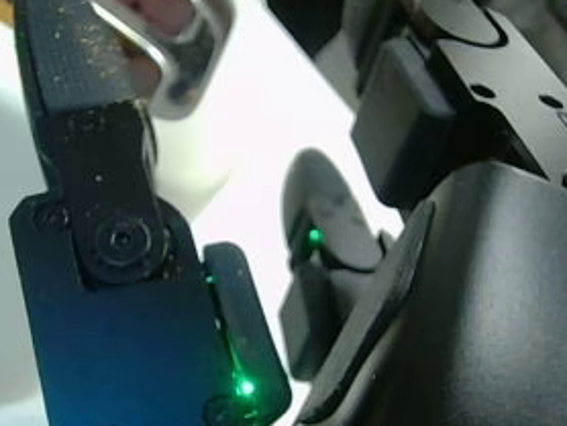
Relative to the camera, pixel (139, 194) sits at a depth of 8.1 cm.
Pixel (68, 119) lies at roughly 8.5 cm from the camera.
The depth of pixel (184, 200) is 15.9 cm.
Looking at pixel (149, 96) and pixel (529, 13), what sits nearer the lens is pixel (149, 96).
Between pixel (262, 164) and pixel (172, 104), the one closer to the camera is pixel (172, 104).
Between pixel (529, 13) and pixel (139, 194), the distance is 341.9 cm.
